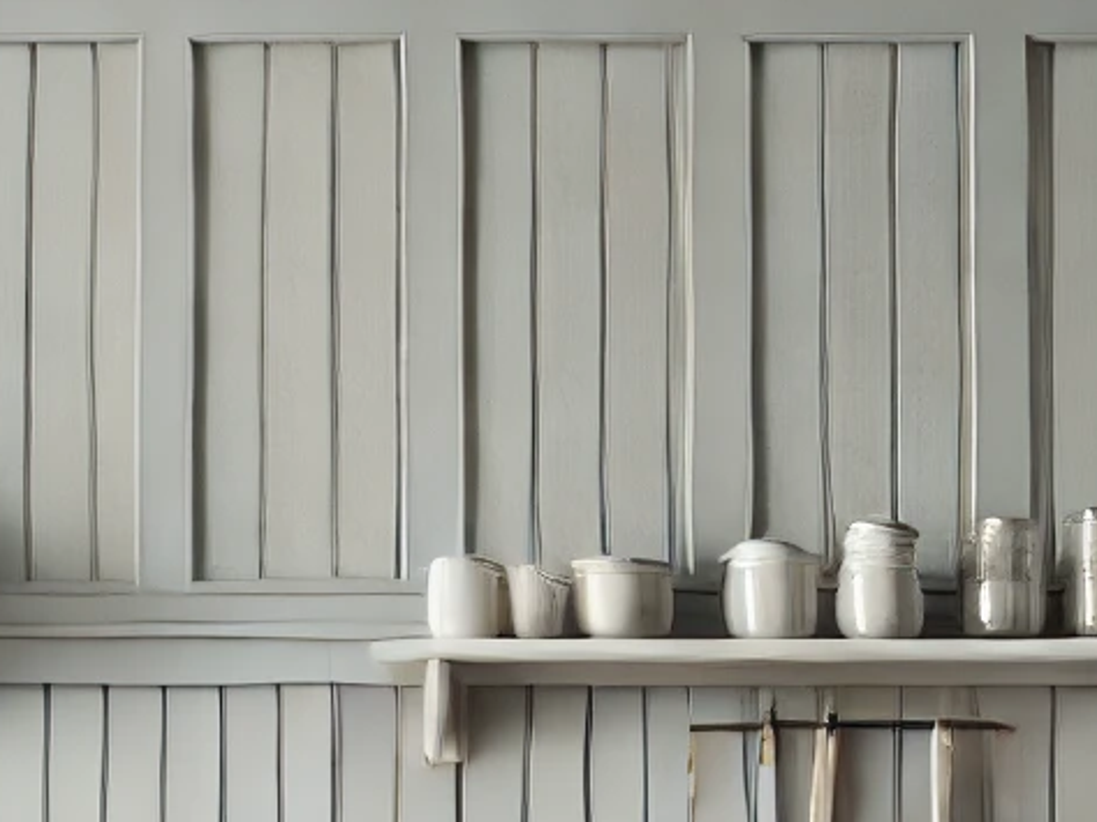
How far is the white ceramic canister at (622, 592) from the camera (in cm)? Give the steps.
Opposite edges: (572, 597), (674, 597)
Physical span ~ 15.6 cm
Span in pixels = 674 - 572 = 102 px
Focal length ~ 2500 px
Depth = focal length * physical span / span in pixels = 2500 * 15.6 / 102 = 382.4 cm
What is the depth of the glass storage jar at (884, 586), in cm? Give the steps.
Opposite edges: (878, 520), (878, 638)
Physical span ~ 18.1 cm
Span in pixels = 638 - 520 = 118 px
Depth = focal length * physical span / span in pixels = 2500 * 18.1 / 118 = 383.5 cm
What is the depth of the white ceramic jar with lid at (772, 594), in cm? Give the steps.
Opposite edges: (721, 588), (820, 588)
Physical span ~ 15.1 cm
Span in pixels = 820 - 721 = 99 px
Depth = focal length * physical span / span in pixels = 2500 * 15.1 / 99 = 381.3 cm
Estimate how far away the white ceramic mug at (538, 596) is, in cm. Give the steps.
Opposite edges: (533, 563), (533, 639)
Physical span ~ 11.7 cm
Span in pixels = 639 - 563 = 76 px
Depth = focal length * physical span / span in pixels = 2500 * 11.7 / 76 = 384.9 cm
